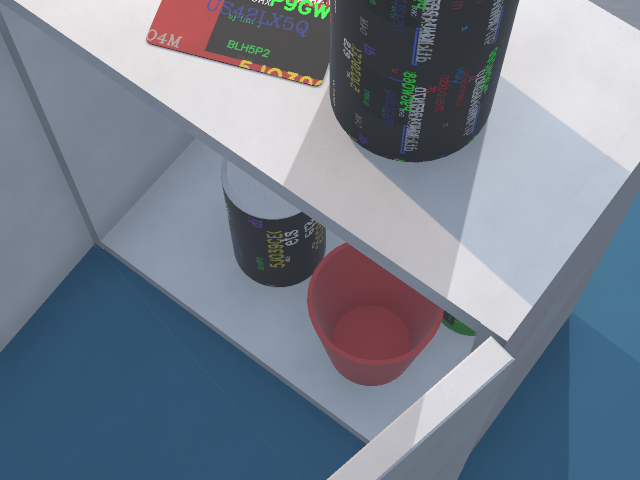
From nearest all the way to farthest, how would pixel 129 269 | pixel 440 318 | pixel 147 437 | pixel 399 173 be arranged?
pixel 399 173
pixel 440 318
pixel 147 437
pixel 129 269

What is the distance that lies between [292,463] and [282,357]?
7.2 cm

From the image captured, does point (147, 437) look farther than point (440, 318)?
Yes

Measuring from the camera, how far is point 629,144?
521 mm

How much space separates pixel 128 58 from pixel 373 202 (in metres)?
0.14

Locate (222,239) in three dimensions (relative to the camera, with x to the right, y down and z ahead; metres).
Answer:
(-0.070, 0.000, 0.836)

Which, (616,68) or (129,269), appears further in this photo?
(129,269)

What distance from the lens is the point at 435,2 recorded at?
0.40 meters

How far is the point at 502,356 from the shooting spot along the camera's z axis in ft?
1.58

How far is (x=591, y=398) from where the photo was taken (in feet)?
2.63

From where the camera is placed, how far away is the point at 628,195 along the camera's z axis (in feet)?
1.94

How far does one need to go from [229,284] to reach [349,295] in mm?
90

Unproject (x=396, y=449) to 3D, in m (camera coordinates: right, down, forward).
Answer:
(0.031, 0.084, 0.465)

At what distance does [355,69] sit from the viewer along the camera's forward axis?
0.46 meters

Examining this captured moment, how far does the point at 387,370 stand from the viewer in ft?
2.40

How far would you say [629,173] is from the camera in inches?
20.26

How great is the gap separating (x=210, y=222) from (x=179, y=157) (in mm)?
59

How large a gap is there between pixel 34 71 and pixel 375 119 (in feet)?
0.78

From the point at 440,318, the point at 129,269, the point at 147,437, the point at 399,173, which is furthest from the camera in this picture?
the point at 129,269

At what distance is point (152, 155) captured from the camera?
0.82m

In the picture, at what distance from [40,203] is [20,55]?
148 mm

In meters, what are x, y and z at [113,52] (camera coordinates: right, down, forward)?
(-0.096, -0.087, 0.542)
